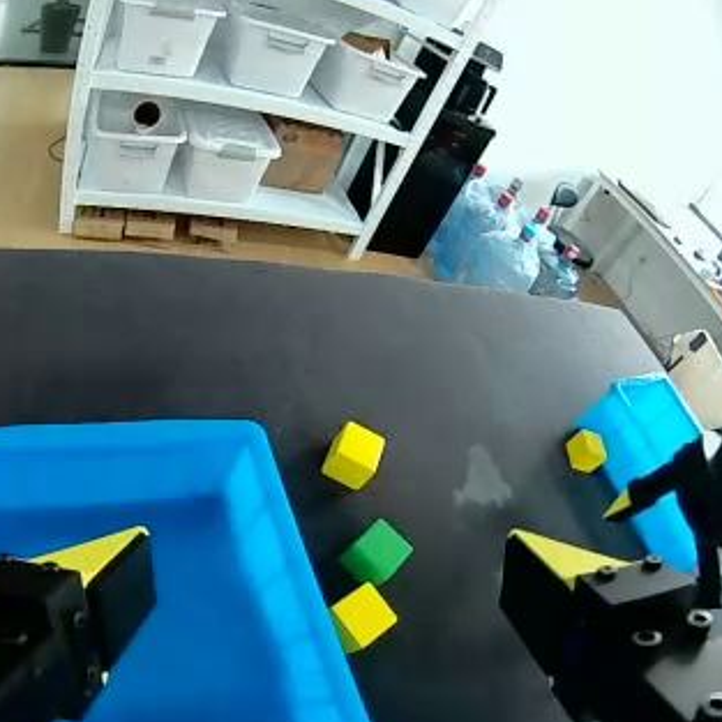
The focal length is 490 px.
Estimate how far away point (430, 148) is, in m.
1.66
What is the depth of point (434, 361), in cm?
47.0
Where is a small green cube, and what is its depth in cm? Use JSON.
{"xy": [379, 552], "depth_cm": 27.8}
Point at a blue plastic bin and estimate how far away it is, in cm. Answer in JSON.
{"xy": [630, 425], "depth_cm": 43.1}
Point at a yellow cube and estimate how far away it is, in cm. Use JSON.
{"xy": [354, 460], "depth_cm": 31.7}
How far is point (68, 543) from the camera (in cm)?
23.1
